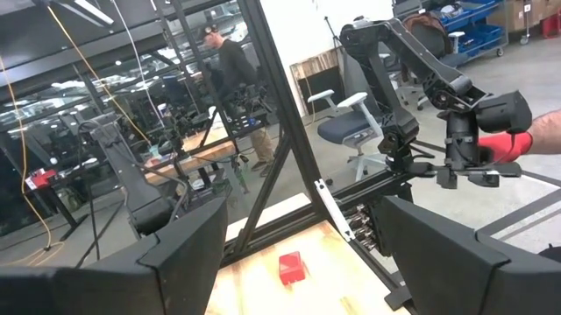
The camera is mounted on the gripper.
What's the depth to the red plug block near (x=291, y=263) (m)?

0.565m

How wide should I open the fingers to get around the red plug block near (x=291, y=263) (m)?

0.048m

